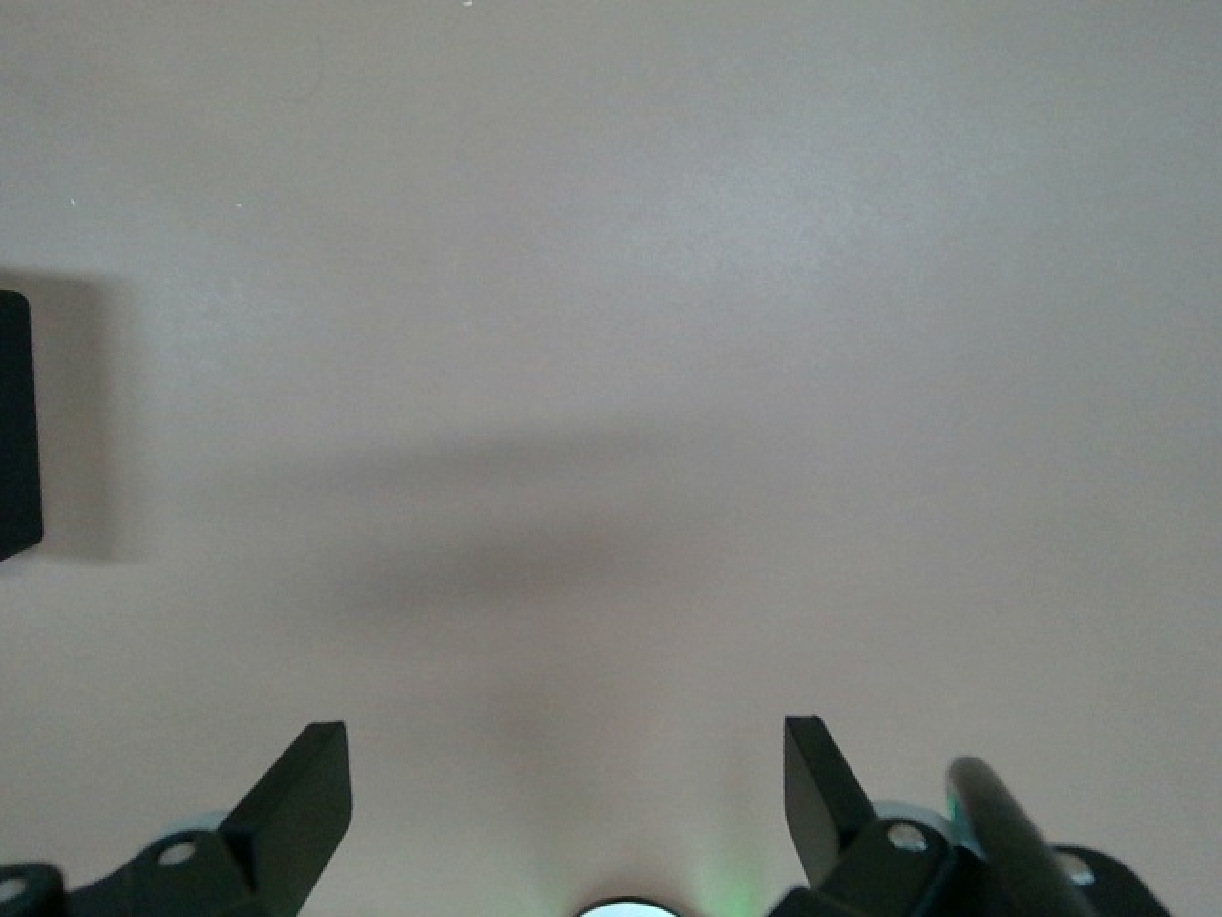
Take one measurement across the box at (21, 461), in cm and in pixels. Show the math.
Actual size ≈ 22.2 cm
Edges: (21, 295), (21, 551)
Size in the image = 551 − 295 = 256 px
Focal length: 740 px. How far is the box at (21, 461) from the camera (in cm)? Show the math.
Distance from the camera = focal length × actual size / size in the image = 740 × 22.2 / 256 = 64.2 cm
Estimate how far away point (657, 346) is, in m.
0.600
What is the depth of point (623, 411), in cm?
61.2
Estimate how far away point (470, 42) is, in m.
0.564
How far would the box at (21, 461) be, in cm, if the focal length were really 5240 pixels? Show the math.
Distance from the camera = focal length × actual size / size in the image = 5240 × 22.2 / 256 = 454.4 cm
